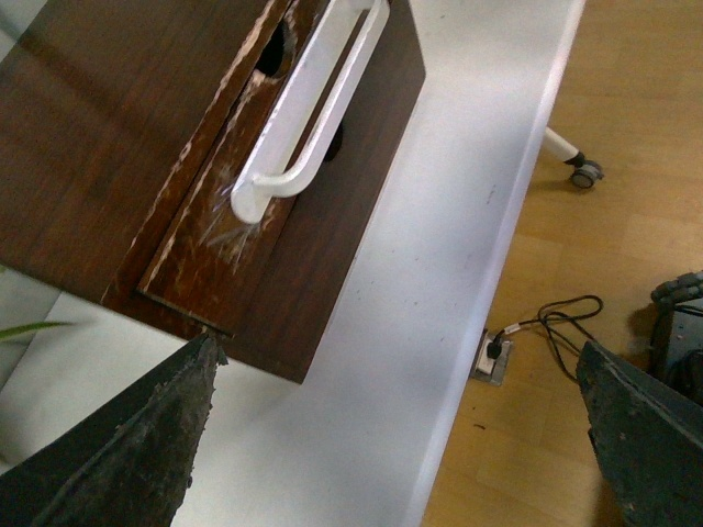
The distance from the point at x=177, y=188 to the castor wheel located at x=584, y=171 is 113.9 cm.
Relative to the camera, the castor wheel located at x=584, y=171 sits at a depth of 110.7 cm.
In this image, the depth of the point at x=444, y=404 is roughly 33.0 cm.
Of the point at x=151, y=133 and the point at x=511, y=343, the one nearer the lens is the point at x=151, y=133.
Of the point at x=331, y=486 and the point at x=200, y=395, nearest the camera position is the point at x=200, y=395.
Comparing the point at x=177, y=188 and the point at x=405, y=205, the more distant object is the point at x=405, y=205.
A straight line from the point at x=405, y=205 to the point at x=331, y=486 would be 25.0 cm long.
